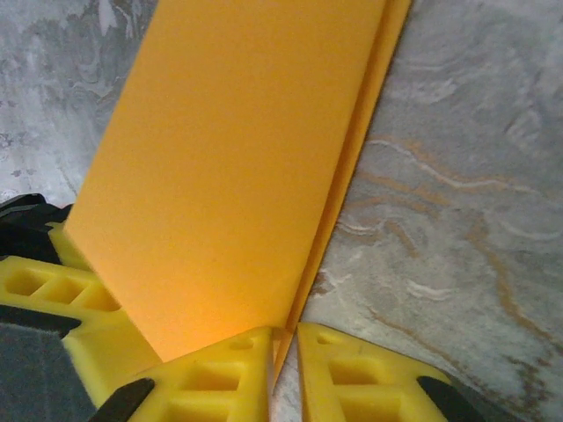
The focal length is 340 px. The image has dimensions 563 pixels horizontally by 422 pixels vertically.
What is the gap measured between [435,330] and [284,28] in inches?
2.57

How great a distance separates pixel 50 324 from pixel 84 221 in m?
0.029

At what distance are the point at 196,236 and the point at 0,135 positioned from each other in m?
0.673

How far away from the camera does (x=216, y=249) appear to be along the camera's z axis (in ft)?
0.292

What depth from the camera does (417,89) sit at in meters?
0.057

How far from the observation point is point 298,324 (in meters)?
0.092

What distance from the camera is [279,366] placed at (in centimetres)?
10.6

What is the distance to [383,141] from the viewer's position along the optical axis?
0.064 metres

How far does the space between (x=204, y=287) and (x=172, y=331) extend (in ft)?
0.051

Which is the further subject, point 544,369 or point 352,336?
point 352,336

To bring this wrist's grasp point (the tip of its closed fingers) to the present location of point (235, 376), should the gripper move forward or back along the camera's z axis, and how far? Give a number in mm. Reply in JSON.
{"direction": "back", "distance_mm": 24}

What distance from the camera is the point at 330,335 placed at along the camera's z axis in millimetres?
82

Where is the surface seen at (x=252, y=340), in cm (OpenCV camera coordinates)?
(-0.7, 3.0, 8.0)

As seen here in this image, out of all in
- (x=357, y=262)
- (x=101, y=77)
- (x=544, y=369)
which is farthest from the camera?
(x=101, y=77)

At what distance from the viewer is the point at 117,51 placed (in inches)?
5.97

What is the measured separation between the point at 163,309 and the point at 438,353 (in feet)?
0.222

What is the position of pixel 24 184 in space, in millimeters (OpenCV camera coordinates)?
(-455, -48, 599)

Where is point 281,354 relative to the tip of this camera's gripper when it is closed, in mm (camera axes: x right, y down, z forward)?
(-2, 7, 9)

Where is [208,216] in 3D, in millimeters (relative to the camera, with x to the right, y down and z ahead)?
(-19, 1, 87)

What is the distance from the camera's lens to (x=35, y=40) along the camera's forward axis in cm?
27.4

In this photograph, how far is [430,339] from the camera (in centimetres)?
6.7

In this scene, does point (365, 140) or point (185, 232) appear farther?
point (185, 232)

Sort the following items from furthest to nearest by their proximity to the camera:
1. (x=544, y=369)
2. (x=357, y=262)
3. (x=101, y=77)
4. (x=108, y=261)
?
(x=101, y=77) > (x=108, y=261) > (x=357, y=262) > (x=544, y=369)

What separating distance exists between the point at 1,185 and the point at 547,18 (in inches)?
29.16

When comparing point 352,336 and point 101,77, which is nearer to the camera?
point 352,336

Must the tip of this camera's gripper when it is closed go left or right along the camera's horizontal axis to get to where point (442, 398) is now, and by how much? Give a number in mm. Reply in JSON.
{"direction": "right", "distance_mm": 26}

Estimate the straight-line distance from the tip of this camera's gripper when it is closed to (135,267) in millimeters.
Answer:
47
